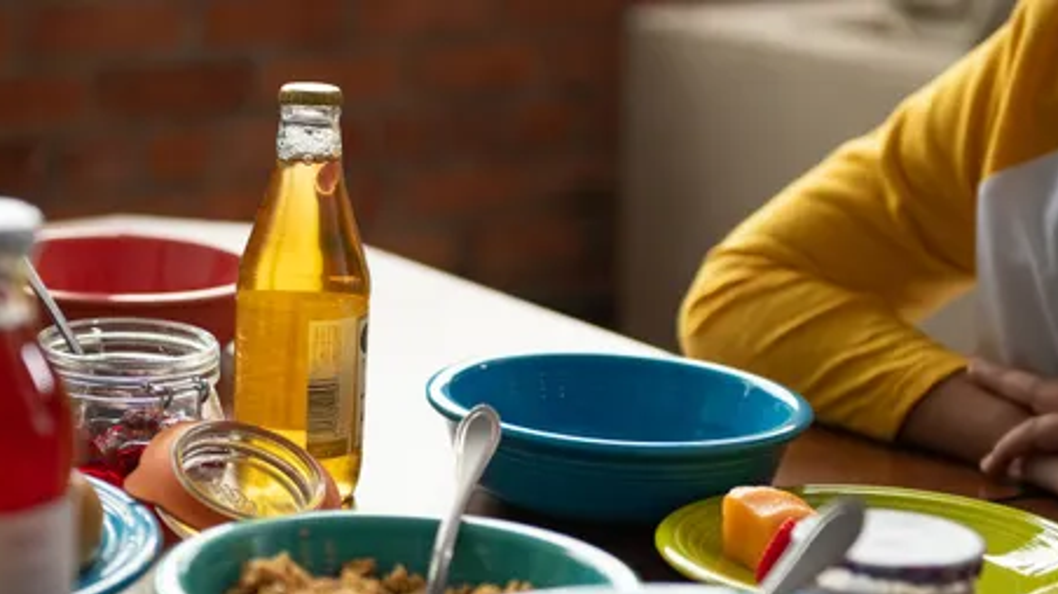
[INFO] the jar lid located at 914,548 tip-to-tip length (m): 0.07
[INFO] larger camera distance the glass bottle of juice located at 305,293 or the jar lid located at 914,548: glass bottle of juice
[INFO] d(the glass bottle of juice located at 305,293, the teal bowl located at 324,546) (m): 0.23
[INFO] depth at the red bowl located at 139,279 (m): 1.79
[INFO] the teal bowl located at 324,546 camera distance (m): 1.26
